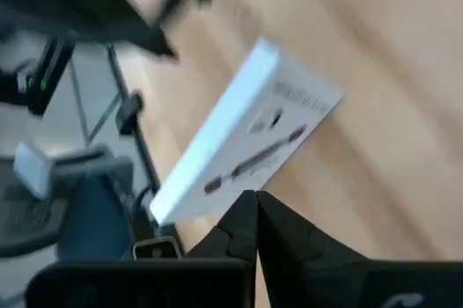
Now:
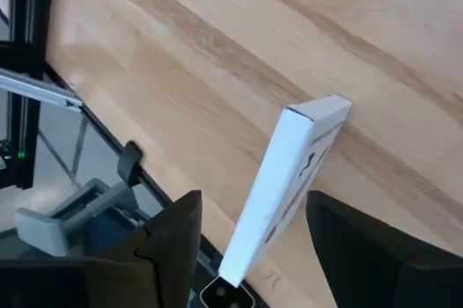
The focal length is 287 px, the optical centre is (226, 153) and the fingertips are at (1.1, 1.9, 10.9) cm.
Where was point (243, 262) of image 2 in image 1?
[173, 196]
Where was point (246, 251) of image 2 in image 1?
[180, 184]
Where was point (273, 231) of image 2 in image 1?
[217, 184]
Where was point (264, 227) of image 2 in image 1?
[203, 162]
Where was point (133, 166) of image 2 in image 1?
[130, 115]
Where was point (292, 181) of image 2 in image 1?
[245, 125]
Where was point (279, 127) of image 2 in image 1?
[246, 65]
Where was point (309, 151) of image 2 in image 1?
[274, 103]
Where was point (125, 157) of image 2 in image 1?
[125, 104]
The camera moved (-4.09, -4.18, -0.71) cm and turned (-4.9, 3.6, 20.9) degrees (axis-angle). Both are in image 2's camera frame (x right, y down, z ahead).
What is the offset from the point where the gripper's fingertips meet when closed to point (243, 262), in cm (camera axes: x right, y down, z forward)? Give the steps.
Same point in image 1: (173, 196)
Lens distortion: small
Corrected for the turn = (173, 196) rotated by (4.9, -3.6, -20.9) degrees = (170, 191)
Shift in x = 170 − 243 = -73 px
Pixels from centre = 170 − 226 = -56 px
Depth = (focal length × move right − pixels from centre × move ahead) / shift = (287 × (-4.09) − (-56) × (-0.71)) / (-73) = (-1173.83 − 39.76) / (-73) = -1213.59 / (-73) = 16.6 cm
Right of the camera = (x − centre x) × depth / focal length = (243 − 226) × 16.6 / 287 = 1.0 cm
Down from the camera = (y − centre y) × depth / focal length = (262 − 153) × 16.6 / 287 = 6.3 cm
From the fingertips = (right, down, depth) − fingertips = (1.0, 6.3, 16.6) − (1.1, 1.9, 10.9) = (-0.1, 4.4, 5.7) cm
Between the fingers? no
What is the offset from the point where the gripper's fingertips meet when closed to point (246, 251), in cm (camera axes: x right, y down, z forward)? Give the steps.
Same point in image 1: (180, 184)
Lens distortion: small
Corrected for the turn = (180, 184) rotated by (4.9, -3.6, -20.9) degrees = (172, 178)
Shift in x = 172 − 246 = -74 px
Pixels from centre = 172 − 226 = -54 px
Depth = (focal length × move right − pixels from centre × move ahead) / shift = (287 × (-4.09) − (-54) × (-0.71)) / (-74) = (-1173.83 − 38.34) / (-74) = -1212.17 / (-74) = 16.4 cm
Right of the camera = (x − centre x) × depth / focal length = (246 − 226) × 16.4 / 287 = 1.1 cm
Down from the camera = (y − centre y) × depth / focal length = (251 − 153) × 16.4 / 287 = 5.6 cm
From the fingertips = (right, down, depth) − fingertips = (1.1, 5.6, 16.4) − (1.1, 1.9, 10.9) = (0.0, 3.7, 5.5) cm
Between the fingers? no
